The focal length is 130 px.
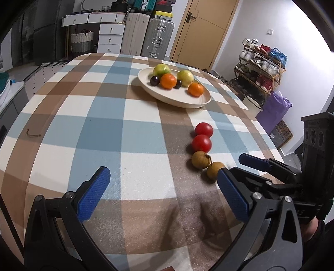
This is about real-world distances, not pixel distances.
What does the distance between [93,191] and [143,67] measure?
50.4cm

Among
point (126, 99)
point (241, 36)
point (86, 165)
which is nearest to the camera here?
point (86, 165)

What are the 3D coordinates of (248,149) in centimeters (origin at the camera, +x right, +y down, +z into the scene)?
(22.8, 5.2, 28.8)

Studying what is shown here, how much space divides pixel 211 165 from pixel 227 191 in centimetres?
11.3

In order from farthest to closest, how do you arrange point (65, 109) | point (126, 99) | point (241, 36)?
point (241, 36) > point (126, 99) > point (65, 109)

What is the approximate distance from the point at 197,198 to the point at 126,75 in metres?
0.40

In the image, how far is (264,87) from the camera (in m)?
1.30

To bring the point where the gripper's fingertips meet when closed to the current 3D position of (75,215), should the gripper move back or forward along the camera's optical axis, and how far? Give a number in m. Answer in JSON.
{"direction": "back", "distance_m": 0.086}

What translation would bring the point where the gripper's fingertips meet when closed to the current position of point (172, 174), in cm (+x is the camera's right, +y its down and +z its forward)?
(1.5, 3.3, 5.9)

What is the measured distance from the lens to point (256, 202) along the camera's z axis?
0.178 feet

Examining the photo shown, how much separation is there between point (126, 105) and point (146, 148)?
122mm

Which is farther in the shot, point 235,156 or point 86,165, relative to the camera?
point 235,156

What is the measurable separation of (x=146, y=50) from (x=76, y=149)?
215.3 cm

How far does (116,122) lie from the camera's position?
23.2cm

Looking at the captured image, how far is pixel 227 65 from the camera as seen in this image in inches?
100.21

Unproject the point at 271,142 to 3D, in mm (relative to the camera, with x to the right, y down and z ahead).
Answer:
(424, 44, 372)

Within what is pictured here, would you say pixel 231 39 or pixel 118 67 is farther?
pixel 231 39

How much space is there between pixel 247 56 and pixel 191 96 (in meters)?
1.99

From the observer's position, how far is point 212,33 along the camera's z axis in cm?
229.5

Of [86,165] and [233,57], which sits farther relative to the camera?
[233,57]

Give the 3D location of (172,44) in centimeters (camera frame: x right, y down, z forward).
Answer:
(21.7, -200.2, 248.2)

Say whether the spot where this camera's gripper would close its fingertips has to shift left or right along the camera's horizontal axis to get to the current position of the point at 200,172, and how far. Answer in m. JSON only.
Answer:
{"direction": "right", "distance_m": 0.062}

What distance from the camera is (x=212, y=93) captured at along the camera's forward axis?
0.47 m

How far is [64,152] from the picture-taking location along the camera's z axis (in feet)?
0.51

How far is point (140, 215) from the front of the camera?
5.26 inches

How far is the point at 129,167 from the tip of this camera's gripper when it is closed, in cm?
7.2

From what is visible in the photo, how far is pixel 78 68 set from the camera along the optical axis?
35.3cm
